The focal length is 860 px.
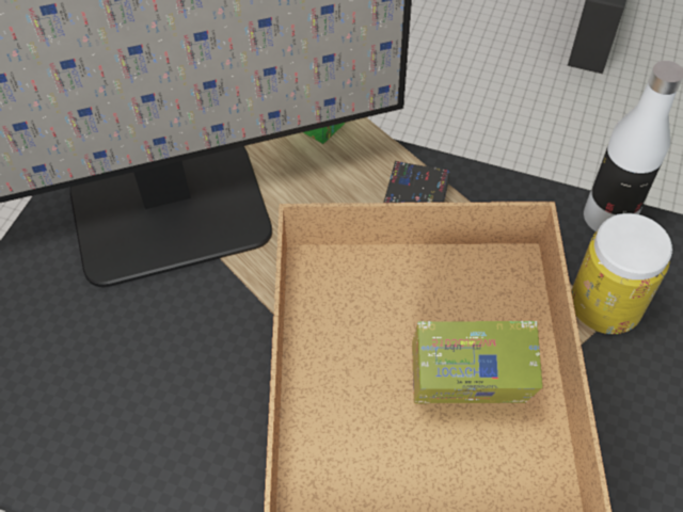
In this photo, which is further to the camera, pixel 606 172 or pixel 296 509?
pixel 606 172

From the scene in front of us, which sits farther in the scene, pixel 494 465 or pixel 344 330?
pixel 344 330

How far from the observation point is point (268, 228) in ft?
3.282

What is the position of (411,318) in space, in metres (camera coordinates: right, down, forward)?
(0.076, 0.068, 0.938)

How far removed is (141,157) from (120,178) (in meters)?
0.124

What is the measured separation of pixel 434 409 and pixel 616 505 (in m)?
0.195

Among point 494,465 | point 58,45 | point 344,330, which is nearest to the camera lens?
point 58,45

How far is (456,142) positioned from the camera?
6.667 feet

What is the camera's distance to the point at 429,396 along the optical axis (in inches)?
33.13

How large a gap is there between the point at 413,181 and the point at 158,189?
29.8cm

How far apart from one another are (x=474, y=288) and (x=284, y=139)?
31.8 cm

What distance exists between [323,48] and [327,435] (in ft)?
1.298

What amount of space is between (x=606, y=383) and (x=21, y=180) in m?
0.650

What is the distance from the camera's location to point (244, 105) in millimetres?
918

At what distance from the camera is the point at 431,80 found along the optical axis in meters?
2.151

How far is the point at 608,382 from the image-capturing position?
0.899 metres

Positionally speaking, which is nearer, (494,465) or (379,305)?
(494,465)

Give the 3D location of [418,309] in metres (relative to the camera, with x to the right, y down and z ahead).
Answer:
(0.085, 0.059, 0.944)

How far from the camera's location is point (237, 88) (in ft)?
2.938

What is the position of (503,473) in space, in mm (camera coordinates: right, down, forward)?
(158, 212, 838)

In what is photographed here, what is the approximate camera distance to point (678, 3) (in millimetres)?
2313

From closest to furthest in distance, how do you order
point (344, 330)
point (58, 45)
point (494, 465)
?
point (58, 45)
point (494, 465)
point (344, 330)

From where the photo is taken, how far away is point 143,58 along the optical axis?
2.717 ft
